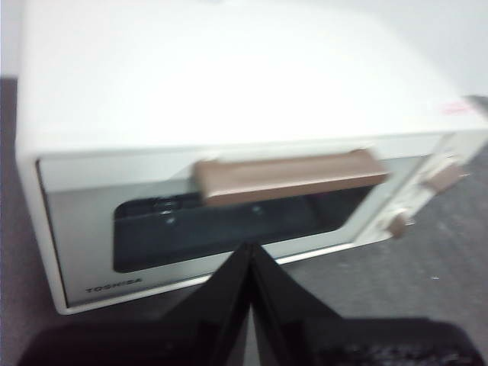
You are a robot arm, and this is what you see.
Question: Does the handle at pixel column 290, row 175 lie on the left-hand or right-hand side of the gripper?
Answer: right

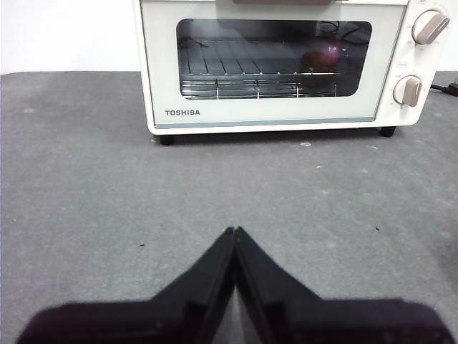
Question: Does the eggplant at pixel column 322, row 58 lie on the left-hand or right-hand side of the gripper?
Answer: right

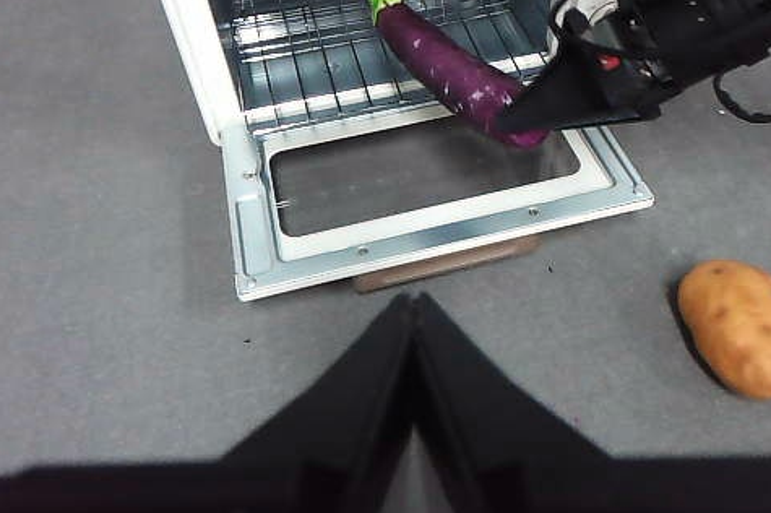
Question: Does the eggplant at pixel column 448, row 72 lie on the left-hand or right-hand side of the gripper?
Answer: right

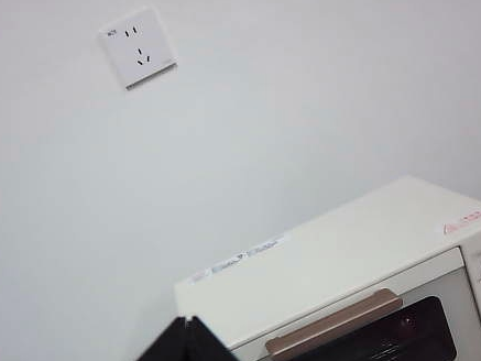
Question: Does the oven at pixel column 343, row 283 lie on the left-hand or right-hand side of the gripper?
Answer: right

